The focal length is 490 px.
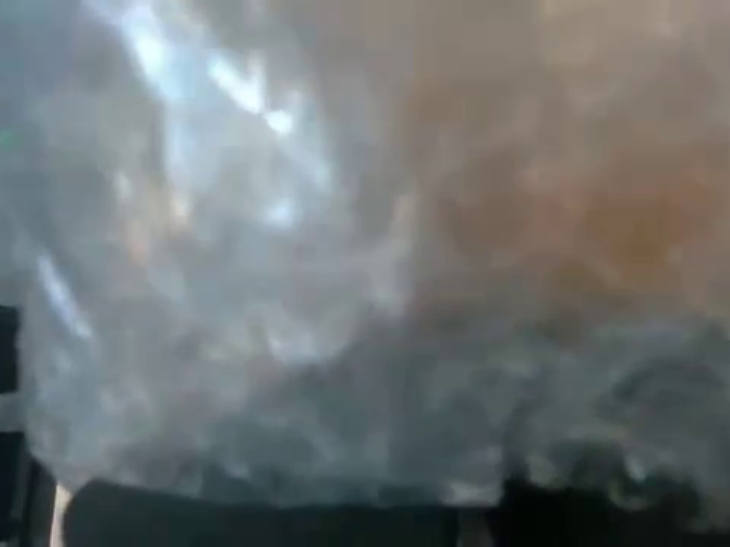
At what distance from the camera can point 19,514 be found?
0.193m

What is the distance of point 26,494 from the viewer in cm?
19.5

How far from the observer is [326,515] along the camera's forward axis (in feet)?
0.115

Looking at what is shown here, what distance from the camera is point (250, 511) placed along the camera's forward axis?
0.117ft

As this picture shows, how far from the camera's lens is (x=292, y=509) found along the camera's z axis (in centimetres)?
3.5

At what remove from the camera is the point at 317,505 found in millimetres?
35

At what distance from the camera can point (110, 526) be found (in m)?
0.037

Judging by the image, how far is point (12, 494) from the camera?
19.5 cm

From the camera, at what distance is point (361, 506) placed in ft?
0.115
